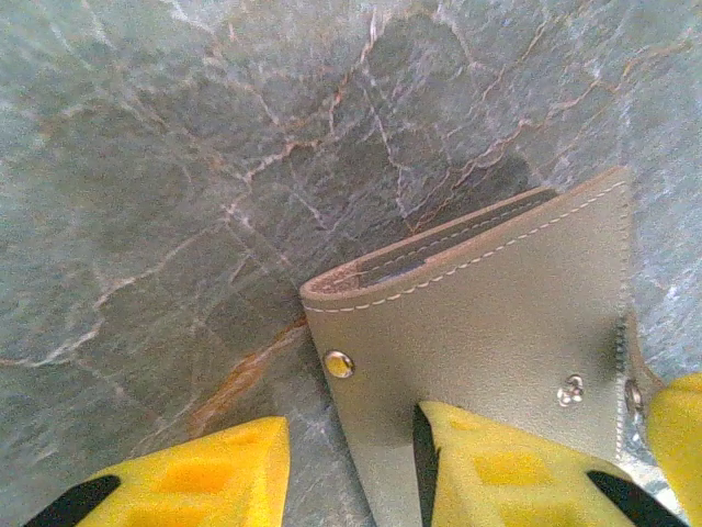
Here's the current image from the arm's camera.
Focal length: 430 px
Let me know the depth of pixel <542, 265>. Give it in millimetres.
I'd estimate 89 mm.

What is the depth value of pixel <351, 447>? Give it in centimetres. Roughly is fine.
Looks like 10 cm.

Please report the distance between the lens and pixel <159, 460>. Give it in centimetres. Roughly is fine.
Roughly 7 cm.

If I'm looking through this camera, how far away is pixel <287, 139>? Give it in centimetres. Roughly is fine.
Pixel <287, 139> sits about 8 cm away.

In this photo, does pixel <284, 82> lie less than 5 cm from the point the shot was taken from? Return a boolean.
False

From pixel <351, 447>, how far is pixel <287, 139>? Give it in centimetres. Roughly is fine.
Looks like 7 cm.

